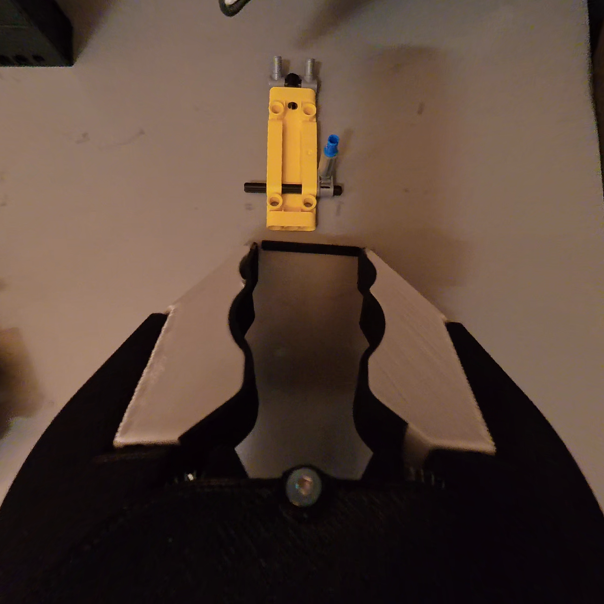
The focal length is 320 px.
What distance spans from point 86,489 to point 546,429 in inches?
3.46

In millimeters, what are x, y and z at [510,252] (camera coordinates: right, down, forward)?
(107, -26, 159)

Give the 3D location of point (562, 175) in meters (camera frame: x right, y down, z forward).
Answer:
(0.141, -0.069, 0.164)

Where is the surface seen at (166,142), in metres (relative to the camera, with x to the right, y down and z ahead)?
(-0.067, -0.080, 0.155)

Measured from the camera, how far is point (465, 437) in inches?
2.53

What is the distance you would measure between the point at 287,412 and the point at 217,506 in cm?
9.6

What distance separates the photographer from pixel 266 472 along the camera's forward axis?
0.469 ft

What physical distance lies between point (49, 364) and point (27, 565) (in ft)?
0.383

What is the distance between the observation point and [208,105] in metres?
0.158

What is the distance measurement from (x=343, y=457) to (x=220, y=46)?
0.213 metres

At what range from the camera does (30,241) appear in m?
0.147

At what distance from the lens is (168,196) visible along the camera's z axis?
0.153 metres

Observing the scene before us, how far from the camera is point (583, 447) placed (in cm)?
15.0

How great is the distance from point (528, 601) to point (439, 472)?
0.78 inches

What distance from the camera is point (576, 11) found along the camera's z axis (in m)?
0.175

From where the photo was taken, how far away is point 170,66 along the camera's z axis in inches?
6.27

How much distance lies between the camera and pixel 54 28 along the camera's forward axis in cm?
14.5

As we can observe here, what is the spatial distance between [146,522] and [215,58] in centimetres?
19.6
